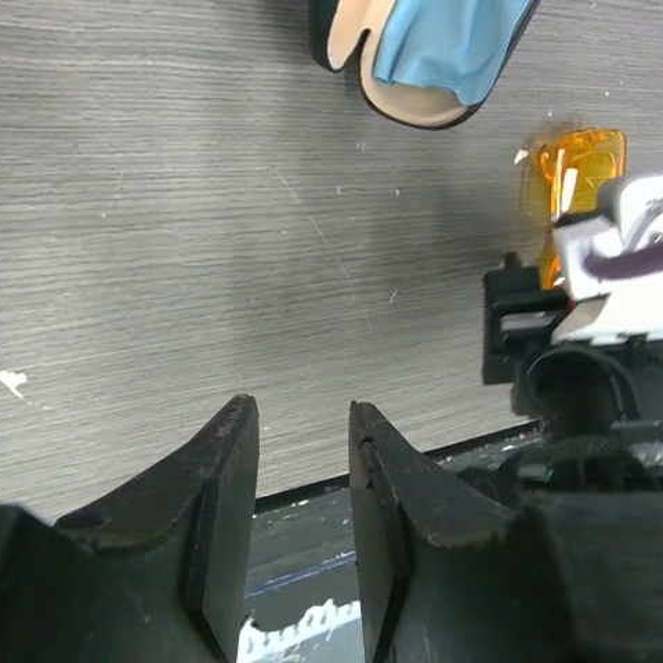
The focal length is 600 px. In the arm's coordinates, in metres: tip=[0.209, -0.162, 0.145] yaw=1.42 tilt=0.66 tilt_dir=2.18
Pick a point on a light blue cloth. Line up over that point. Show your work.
Light blue cloth: pixel (446, 37)
Where the gripper would land: (152, 262)
Error right in the picture: about 0.121 m
Error up in the picture: about 0.086 m
Picture right, in the arm's axes = (cos(yaw), sin(yaw)) = (cos(1.42), sin(1.42)) = (0.150, 0.989)
Picture up, in the arm's axes = (-sin(yaw), cos(yaw)) = (-0.989, 0.150)
Move = error right * picture right + error up * picture up = 0.121 * (0.150, 0.989) + 0.086 * (-0.989, 0.150) = (-0.067, 0.133) m
New position = tip + move = (0.209, -0.162) + (-0.067, 0.133) = (0.142, -0.029) m
Distance to move = sqrt((-0.067)^2 + 0.133^2) = 0.149 m
Lined up before the move (within 0.02 m)? 0.149 >= 0.02, so no
